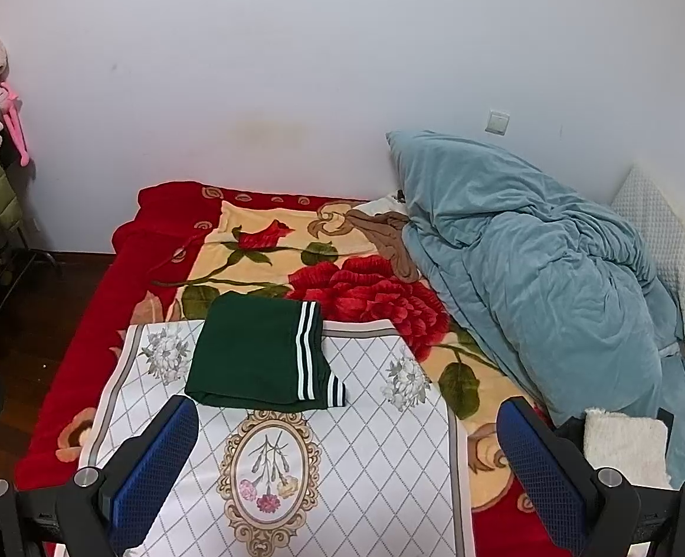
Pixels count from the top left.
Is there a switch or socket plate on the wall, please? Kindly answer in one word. Yes
Point <606, 178>: how much farther than the teal quilt seen at <538, 272>? Answer in a sentence. The gap is 401 mm.
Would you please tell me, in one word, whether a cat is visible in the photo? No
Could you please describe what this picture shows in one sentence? Two dark gripper fingers reach over a bed with a red floral blanket, a white patterned cloth, a folded dark green item with white stripes, and a rumpled light blue quilt piled to the right against a pale wall.
